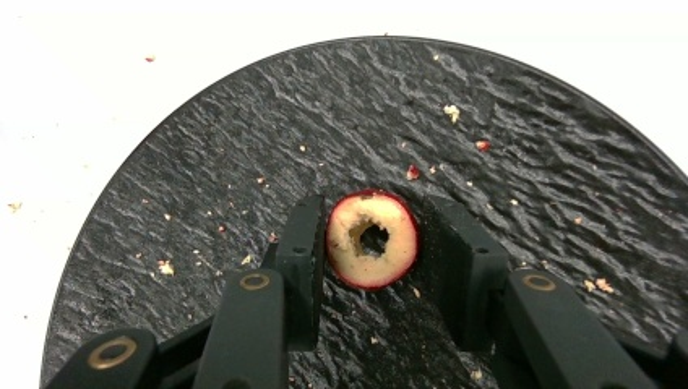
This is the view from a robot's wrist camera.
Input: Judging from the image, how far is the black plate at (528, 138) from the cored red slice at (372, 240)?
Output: roughly 2.3 inches
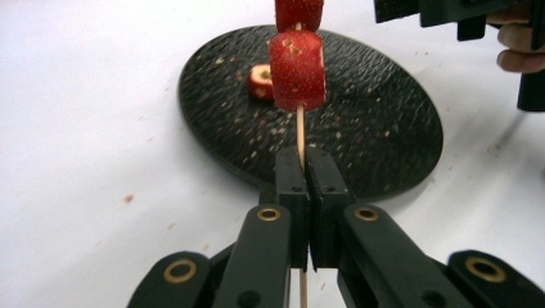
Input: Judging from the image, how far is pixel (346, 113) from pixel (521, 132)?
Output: roughly 7.1 inches
